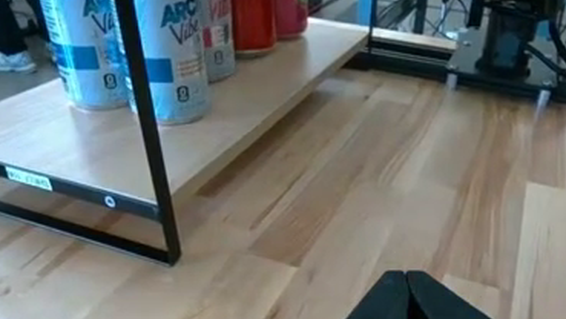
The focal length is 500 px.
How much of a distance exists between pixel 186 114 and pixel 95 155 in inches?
2.95

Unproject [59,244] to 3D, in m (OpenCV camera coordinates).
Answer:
(-0.142, 0.056, 0.340)

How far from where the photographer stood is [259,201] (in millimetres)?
378

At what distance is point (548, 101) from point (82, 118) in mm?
478

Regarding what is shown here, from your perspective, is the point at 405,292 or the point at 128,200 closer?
the point at 405,292

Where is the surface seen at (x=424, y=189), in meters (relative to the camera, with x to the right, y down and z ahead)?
(0.114, 0.024, 0.389)

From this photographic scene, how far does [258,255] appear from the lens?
32.4 centimetres

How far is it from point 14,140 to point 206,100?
13.1 cm

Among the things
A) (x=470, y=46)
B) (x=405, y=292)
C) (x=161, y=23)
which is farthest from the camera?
(x=470, y=46)

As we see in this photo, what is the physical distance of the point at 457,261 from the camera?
1.023 feet

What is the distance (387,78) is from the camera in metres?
0.606

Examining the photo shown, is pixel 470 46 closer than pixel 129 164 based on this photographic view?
No

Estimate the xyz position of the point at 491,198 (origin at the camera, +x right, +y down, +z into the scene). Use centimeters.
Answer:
(16.6, 3.0, 37.5)

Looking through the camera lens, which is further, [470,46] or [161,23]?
[470,46]

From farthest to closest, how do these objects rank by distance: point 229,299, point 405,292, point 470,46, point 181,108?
point 470,46
point 181,108
point 229,299
point 405,292

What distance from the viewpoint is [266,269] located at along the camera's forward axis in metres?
0.313

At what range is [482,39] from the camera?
2.118 ft

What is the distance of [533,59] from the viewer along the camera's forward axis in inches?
22.82

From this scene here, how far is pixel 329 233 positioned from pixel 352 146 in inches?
5.24

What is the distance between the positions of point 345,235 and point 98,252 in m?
0.159

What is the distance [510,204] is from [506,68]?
0.258 meters

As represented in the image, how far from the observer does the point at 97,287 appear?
0.996ft

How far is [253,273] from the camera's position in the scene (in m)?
0.309
